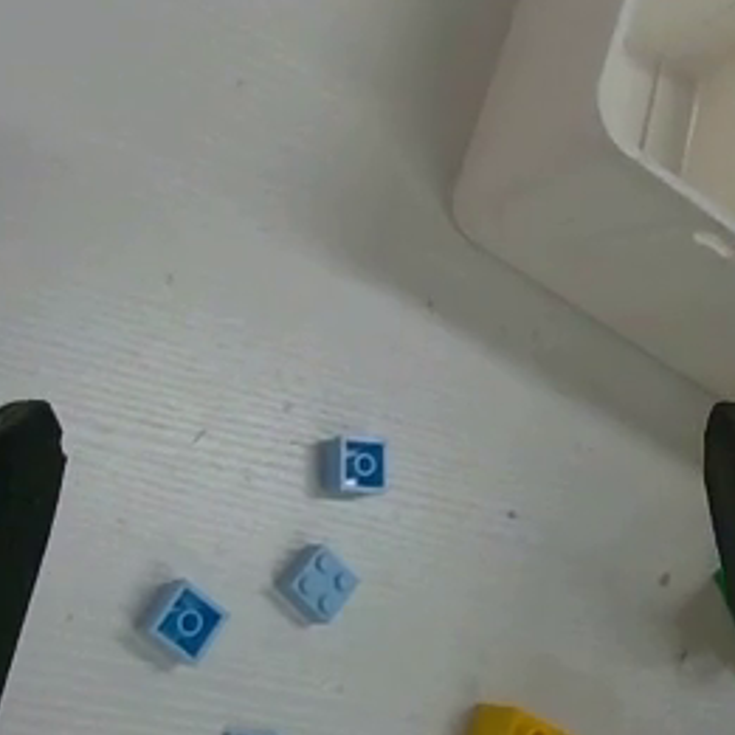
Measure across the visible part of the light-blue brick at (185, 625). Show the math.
Physical span: about 1.9 cm
Edges: (150, 598), (208, 643)
Span in pixels = sqrt((208 - 150)^2 + (643 - 598)^2) = 73 px
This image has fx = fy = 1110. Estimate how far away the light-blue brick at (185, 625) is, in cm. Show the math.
Depth = focal length * physical span / span in pixels = 1110 * 1.9 / 73 = 28.9 cm
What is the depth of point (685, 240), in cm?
32.6
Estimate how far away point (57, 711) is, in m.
0.270
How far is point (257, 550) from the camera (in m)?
0.309
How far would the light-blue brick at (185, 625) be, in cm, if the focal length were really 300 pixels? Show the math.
Depth = focal length * physical span / span in pixels = 300 * 1.9 / 73 = 7.8 cm
